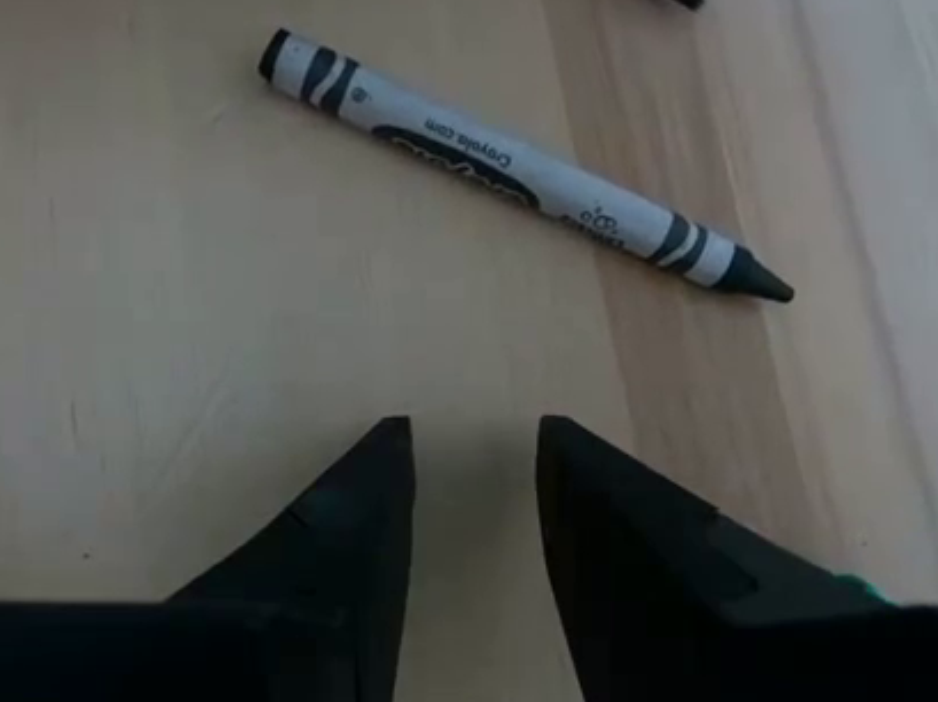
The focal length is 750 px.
Quick one: lateral offset from the jaws to the silvery grey crayon near column 322, row 76?
Left 22 mm.
In the wrist-mounted camera's picture, how far above or below the tool's aim does the silvery grey crayon near column 322, row 76 appear?
Up 51 mm.
how far do the fingers have to go forward to get to the silvery grey crayon near column 322, row 76
20 mm.
